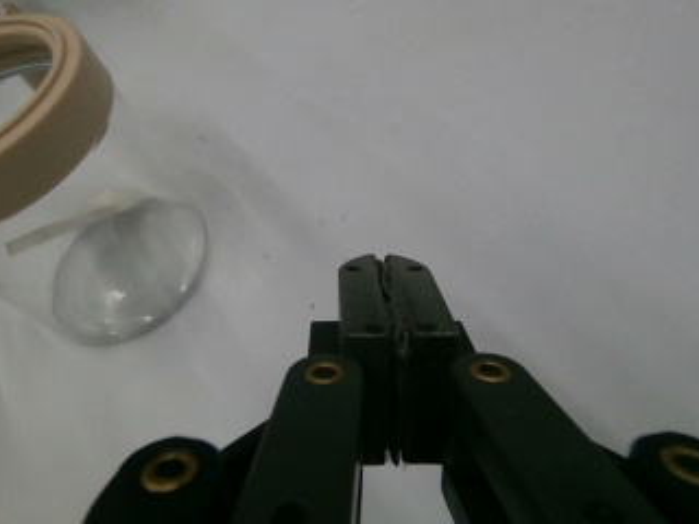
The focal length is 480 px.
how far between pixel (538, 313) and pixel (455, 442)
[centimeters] Around 10.6 cm.
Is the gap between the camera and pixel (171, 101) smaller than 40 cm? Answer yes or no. Yes
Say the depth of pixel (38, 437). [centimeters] 17.0 cm from the camera.
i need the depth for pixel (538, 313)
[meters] It's about 0.164 m away.
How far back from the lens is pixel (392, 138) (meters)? Looks like 0.218 m.
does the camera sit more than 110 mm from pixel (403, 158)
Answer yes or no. Yes
